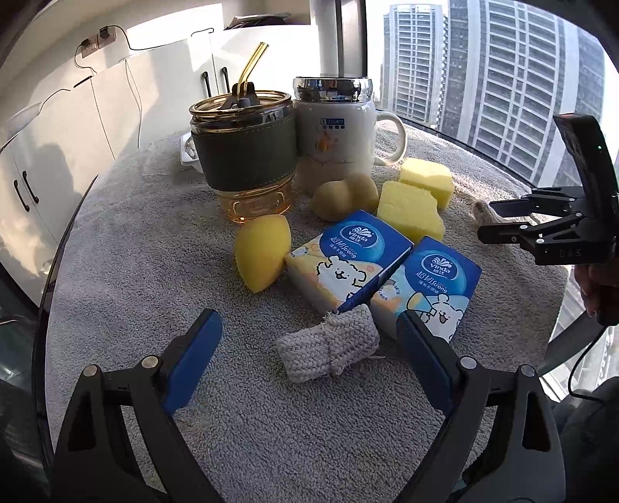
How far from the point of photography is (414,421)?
0.307ft

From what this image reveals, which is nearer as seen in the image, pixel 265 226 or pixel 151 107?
pixel 265 226

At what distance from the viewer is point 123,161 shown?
1.443ft

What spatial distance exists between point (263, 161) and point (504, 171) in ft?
1.304

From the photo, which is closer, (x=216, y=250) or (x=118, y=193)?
(x=216, y=250)

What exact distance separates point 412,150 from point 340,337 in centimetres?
33.0

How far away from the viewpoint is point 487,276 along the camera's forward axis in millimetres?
156

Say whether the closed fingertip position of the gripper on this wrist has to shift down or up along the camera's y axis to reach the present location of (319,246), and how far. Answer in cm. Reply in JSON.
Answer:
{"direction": "up", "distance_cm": 3.5}

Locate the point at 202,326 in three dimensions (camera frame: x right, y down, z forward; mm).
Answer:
(-44, 34, 90)

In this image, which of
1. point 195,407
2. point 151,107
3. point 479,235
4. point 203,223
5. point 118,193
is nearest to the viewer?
point 195,407

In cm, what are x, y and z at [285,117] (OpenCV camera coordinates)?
(-1.7, -9.9, 16.2)

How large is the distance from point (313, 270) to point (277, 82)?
2.575 feet

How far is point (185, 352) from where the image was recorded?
7.3cm

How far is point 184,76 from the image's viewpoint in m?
0.502

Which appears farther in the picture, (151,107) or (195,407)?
(151,107)

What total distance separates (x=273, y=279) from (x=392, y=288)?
7.4 cm

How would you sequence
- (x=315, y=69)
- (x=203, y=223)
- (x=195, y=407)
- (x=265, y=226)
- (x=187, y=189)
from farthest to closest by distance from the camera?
(x=315, y=69), (x=187, y=189), (x=203, y=223), (x=265, y=226), (x=195, y=407)

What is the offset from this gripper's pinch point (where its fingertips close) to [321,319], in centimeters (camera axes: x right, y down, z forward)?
(0.9, 1.0, 1.4)

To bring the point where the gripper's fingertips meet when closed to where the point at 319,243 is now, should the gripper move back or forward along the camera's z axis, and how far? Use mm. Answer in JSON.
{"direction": "forward", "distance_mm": 24}

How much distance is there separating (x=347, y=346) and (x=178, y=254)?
0.536 feet

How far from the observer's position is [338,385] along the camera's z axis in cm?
11.5

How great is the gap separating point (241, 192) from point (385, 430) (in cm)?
19.3

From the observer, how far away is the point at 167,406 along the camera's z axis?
0.174 ft

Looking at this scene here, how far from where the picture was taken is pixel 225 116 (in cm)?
13.9

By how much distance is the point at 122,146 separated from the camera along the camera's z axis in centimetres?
51.8

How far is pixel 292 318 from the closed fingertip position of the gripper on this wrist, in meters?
0.021

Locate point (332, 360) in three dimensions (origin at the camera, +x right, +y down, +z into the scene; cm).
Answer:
(1.2, 5.7, 11.0)
